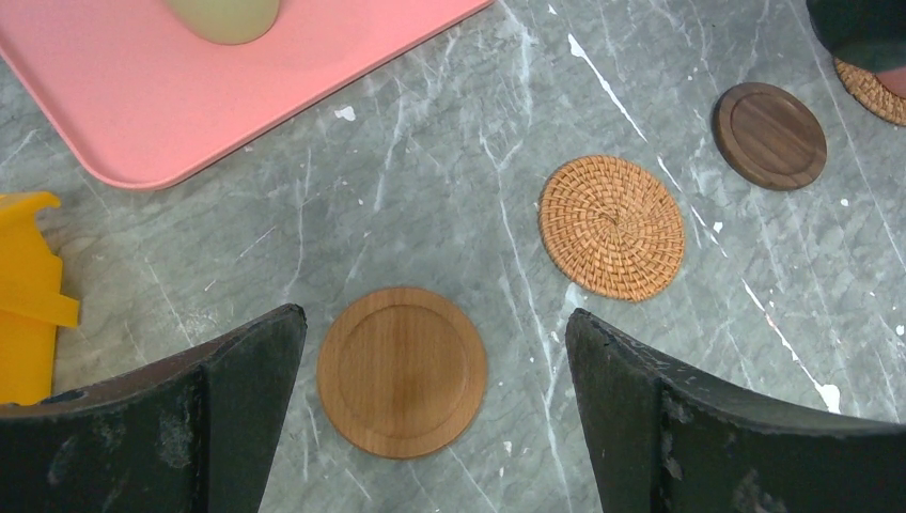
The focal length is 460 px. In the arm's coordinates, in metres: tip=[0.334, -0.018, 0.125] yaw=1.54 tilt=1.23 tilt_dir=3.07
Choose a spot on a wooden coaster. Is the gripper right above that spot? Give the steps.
Wooden coaster: pixel (401, 360)
Going straight down, the gripper lands at: (414, 357)
Error right in the image ≈ -0.007 m
Error up in the image ≈ -0.002 m
Image right, in the arm's axes = (cos(yaw), sin(yaw)) = (cos(1.54), sin(1.54)) = (0.031, 1.000)
Image up, in the arm's axes = (-sin(yaw), cos(yaw)) = (-1.000, 0.031)
Move = error right · image right + error up · image up = -0.007 · (0.031, 1.000) + (-0.002) · (-1.000, 0.031) = (0.002, -0.007) m
Goal = tip + move = (0.334, -0.018) + (0.002, -0.007) = (0.336, -0.025) m
Distance to move = √(0.002² + (-0.007)²) = 0.007 m
Lined up (within 0.02 m)? 0.007 < 0.02, so yes
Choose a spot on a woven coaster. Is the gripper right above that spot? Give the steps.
Woven coaster: pixel (608, 216)
Going straight down, the gripper lands at: (414, 357)
Error right in the image ≈ 0.120 m
Error up in the image ≈ 0.093 m
Image right, in the arm's axes = (cos(yaw), sin(yaw)) = (cos(1.54), sin(1.54)) = (0.031, 1.000)
Image up, in the arm's axes = (-sin(yaw), cos(yaw)) = (-1.000, 0.031)
Move = error right · image right + error up · image up = 0.120 · (0.031, 1.000) + 0.093 · (-1.000, 0.031) = (-0.089, 0.123) m
Goal = tip + move = (0.334, -0.018) + (-0.089, 0.123) = (0.245, 0.105) m
Distance to move = √((-0.089)² + 0.123²) = 0.152 m
Lined up (within 0.02 m)? 0.152 ≥ 0.02, so no
